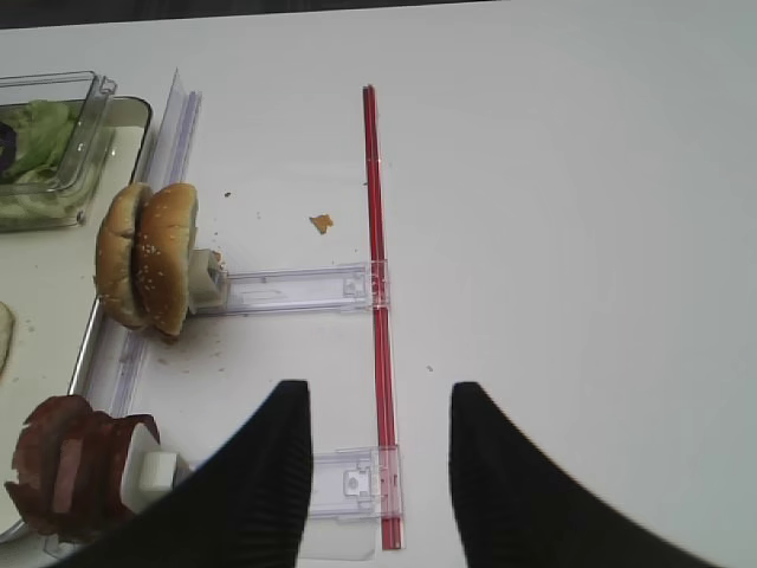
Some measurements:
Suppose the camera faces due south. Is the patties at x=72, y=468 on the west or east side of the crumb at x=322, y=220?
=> east
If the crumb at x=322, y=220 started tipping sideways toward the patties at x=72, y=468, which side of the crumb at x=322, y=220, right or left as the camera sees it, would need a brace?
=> left
